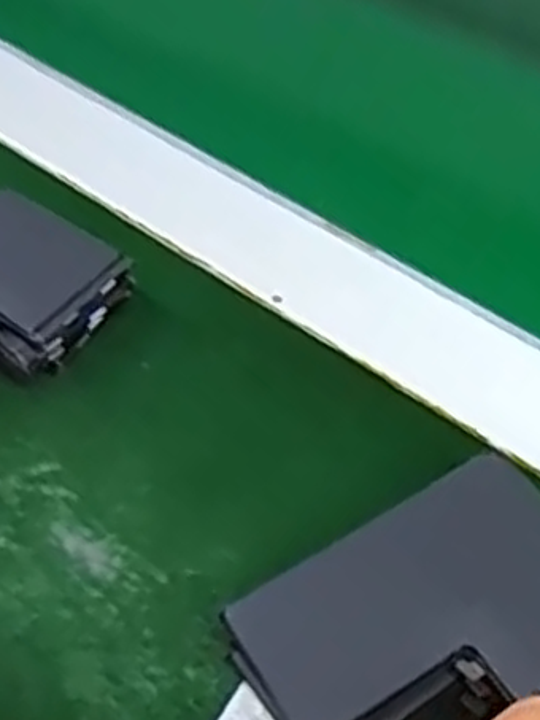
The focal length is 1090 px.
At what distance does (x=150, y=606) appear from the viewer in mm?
305

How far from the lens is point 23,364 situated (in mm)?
346

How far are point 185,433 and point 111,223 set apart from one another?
0.326 feet

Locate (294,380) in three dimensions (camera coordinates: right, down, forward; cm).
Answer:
(0.8, 0.7, 35.3)

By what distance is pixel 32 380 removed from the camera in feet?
1.162

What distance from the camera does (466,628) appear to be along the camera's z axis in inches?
10.68

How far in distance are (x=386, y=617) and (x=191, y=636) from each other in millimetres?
57

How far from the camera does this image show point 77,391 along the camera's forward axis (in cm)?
35.5

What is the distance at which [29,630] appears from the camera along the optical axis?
306mm

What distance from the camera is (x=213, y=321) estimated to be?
37.3 centimetres

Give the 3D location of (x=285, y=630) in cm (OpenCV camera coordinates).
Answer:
(0.4, 6.8, 27.6)

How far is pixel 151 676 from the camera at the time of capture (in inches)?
11.54

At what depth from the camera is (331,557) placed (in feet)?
0.942

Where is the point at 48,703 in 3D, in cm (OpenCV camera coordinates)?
(-5.9, 9.0, 29.1)

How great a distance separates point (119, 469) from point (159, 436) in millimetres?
17
